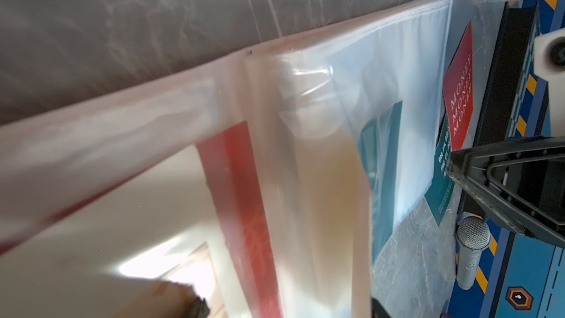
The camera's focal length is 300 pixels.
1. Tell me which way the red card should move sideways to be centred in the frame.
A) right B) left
B
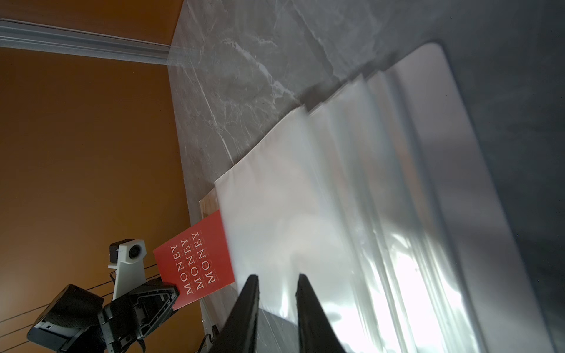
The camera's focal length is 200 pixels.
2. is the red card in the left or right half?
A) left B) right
A
